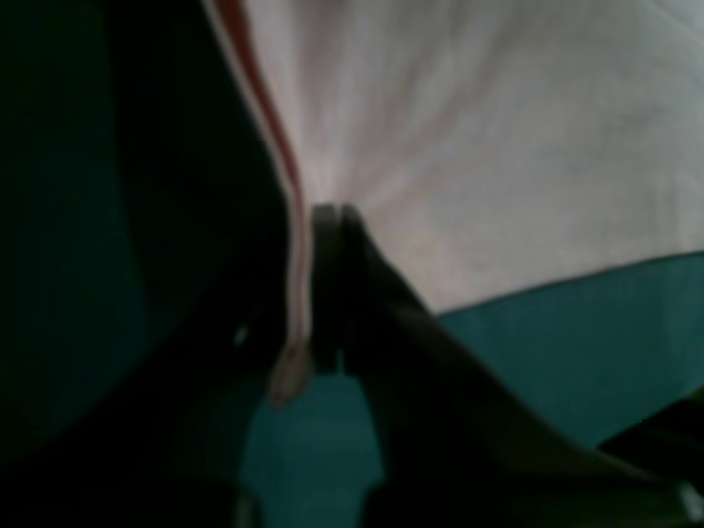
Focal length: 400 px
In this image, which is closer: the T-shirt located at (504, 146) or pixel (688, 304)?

the T-shirt located at (504, 146)

